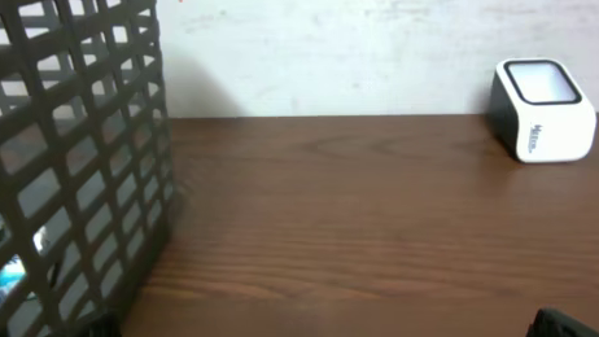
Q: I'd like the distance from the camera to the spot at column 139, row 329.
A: Somewhere near 30.1 cm.
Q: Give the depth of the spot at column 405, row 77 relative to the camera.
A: About 57.9 cm from the camera.
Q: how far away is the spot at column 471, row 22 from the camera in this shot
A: The depth is 53.7 cm.
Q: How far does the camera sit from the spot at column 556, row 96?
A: Estimated at 46.5 cm.
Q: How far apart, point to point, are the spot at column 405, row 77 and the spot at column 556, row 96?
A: Looks like 19.1 cm.
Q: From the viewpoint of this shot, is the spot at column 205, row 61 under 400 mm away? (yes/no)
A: No.
